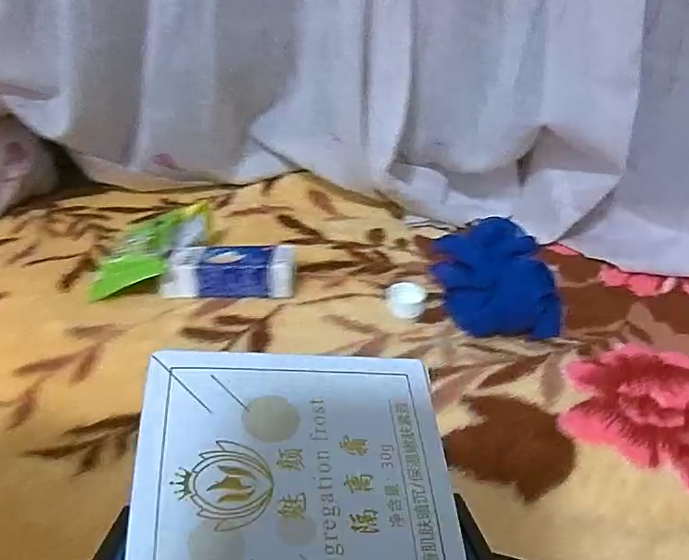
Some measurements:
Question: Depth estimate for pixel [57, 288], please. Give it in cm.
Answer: roughly 47.9 centimetres

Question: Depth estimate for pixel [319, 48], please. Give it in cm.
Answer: roughly 57.4 centimetres

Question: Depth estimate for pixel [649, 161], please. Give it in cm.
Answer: roughly 53.6 centimetres

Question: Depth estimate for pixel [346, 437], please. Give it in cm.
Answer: roughly 10.5 centimetres

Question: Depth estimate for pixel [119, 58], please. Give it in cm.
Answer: roughly 59.5 centimetres

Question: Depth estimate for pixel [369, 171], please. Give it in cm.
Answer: roughly 59.2 centimetres

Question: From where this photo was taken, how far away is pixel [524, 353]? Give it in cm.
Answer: roughly 42.3 centimetres

